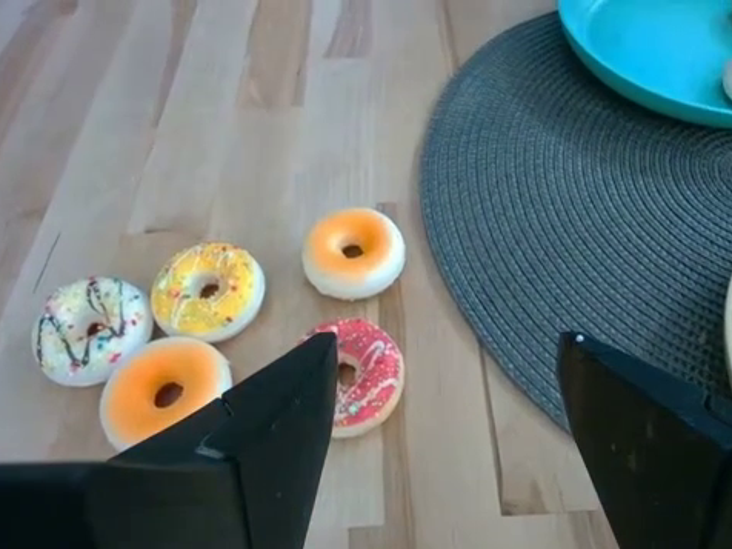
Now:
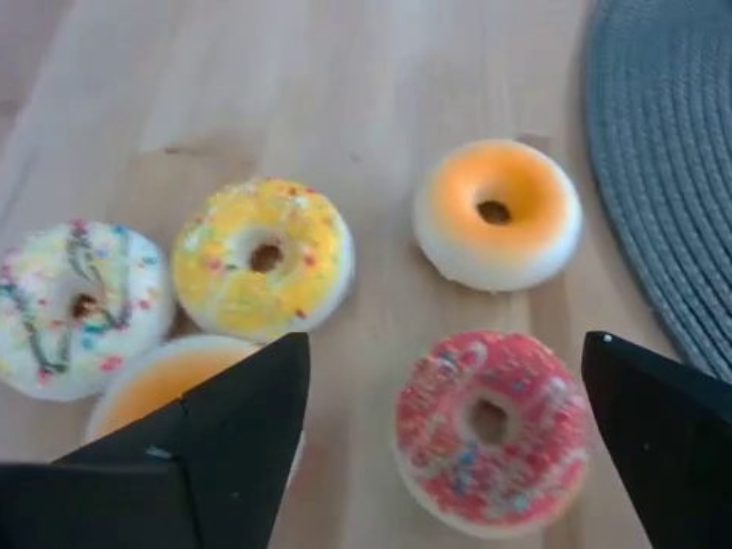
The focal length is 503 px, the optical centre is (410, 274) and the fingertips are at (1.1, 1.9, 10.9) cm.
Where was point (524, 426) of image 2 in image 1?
[361, 370]
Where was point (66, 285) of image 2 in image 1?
[85, 316]
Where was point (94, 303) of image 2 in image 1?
[102, 325]
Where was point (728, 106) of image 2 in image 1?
[513, 172]
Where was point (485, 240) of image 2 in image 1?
[345, 269]
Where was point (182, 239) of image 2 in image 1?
[156, 282]
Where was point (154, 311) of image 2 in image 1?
[140, 325]
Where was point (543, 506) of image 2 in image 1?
[368, 412]
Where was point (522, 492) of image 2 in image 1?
[354, 404]
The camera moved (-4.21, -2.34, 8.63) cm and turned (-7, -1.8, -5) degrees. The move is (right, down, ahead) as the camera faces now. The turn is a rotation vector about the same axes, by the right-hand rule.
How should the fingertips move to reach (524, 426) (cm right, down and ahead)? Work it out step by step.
Match in image 1: (361, 370)
Lens distortion: small
Corrected for the turn = (361, 370) rotated by (7, 1.8, 5) degrees = (372, 304)
Disparity in x = 372 - 524 = -152 px
Pixels from centre = 372 - 410 = -38 px
Depth = (focal length * move right - pixels from centre * move ahead) / disparity = (503 * (-4.21) - (-38) * 8.63) / (-152) = (-2117.63 - (-327.94)) / (-152) = -1789.69 / (-152) = 11.8 cm
Right of the camera = (x - centre x) * depth / focal length = (524 - 410) * 11.8 / 503 = 2.7 cm
Down from the camera = (y - centre y) * depth / focal length = (426 - 274) * 11.8 / 503 = 3.6 cm
Offset = (right, down, depth) - fingertips = (2.7, 3.6, 11.8) - (1.1, 1.9, 10.9) = (1.6, 1.7, 0.9) cm
Between the fingers? no
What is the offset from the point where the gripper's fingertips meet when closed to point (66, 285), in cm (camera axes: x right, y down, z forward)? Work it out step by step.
Match in image 1: (85, 316)
Lens distortion: small
Corrected for the turn = (85, 316) rotated by (7, 1.8, 5) degrees = (107, 227)
Disparity in y = 227 - 285 = -58 px
Pixels from centre = 227 - 274 = -47 px
Depth = (focal length * move down - pixels from centre * move ahead) / disparity = (503 * (-2.34) - (-47) * 8.63) / (-58) = (-1177.02 - (-405.61)) / (-58) = -771.41 / (-58) = 13.3 cm
Right of the camera = (x - centre x) * depth / focal length = (66 - 410) * 13.3 / 503 = -9.1 cm
Down from the camera = (y - centre y) * depth / focal length = (285 - 274) * 13.3 / 503 = 0.3 cm
Offset = (right, down, depth) - fingertips = (-9.1, 0.3, 13.3) - (1.1, 1.9, 10.9) = (-10.2, -1.6, 2.4) cm
Between the fingers? no
